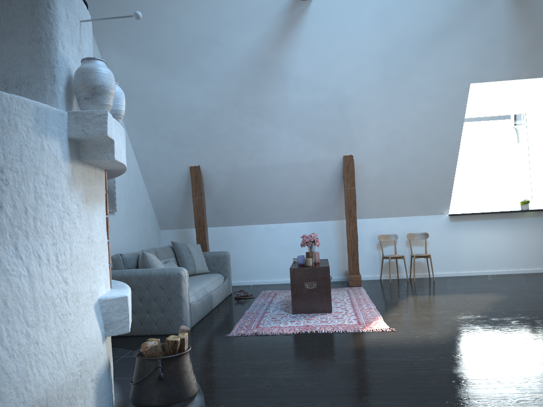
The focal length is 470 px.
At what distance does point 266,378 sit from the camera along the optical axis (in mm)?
3029

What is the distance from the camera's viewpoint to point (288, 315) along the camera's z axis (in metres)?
4.95

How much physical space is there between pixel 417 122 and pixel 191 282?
3593 mm

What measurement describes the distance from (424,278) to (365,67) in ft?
10.9

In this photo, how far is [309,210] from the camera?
7.30 metres

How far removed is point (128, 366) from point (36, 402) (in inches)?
72.4

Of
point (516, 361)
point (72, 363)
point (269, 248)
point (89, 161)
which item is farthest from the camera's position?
point (269, 248)

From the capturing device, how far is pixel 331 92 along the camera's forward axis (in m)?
6.05

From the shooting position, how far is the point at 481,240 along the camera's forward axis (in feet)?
23.5

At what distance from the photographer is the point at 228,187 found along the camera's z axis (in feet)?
23.2

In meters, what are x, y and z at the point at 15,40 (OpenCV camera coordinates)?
(-1.23, -0.79, 2.26)

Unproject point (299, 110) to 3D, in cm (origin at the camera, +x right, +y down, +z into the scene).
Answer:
(38, -123, 622)

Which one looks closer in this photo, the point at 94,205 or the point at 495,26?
the point at 94,205

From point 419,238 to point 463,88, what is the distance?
2.34 m

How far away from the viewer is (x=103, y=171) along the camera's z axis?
108 inches

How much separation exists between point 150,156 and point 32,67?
15.0 ft

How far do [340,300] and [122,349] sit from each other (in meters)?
2.71

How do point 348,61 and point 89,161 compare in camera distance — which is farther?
point 348,61

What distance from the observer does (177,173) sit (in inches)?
274

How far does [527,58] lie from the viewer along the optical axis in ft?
18.6

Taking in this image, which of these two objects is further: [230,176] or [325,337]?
[230,176]

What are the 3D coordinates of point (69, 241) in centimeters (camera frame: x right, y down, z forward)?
(-95, 18, 220)

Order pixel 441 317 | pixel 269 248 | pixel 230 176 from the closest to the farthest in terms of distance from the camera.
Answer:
1. pixel 441 317
2. pixel 230 176
3. pixel 269 248
